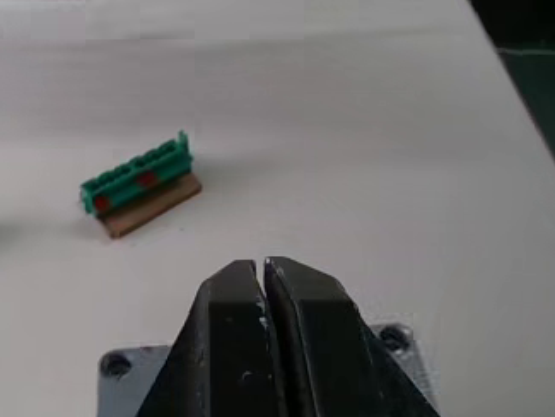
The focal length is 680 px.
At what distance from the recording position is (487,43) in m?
0.348

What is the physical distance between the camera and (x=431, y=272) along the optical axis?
0.249 meters

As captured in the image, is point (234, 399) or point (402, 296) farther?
point (402, 296)

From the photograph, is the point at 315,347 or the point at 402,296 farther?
the point at 402,296

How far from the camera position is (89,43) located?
33.5 centimetres

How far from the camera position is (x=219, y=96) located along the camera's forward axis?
0.312m

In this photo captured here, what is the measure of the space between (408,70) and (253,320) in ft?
0.903

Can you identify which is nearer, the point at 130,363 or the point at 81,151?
the point at 130,363

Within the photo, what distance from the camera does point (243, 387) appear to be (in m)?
0.066

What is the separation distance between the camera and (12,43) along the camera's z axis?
1.104ft

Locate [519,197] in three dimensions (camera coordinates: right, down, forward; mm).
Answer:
(95, -4, 277)

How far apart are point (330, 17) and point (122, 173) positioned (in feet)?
0.519

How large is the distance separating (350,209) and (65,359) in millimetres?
122

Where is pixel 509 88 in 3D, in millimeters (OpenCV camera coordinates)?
(106, -55, 323)

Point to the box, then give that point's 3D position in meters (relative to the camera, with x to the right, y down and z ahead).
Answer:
(113,385), at (-0.038, 0.042, 0.154)

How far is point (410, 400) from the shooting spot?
6.9 centimetres

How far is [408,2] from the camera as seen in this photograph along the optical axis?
37.0cm

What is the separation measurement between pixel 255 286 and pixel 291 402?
0.057ft
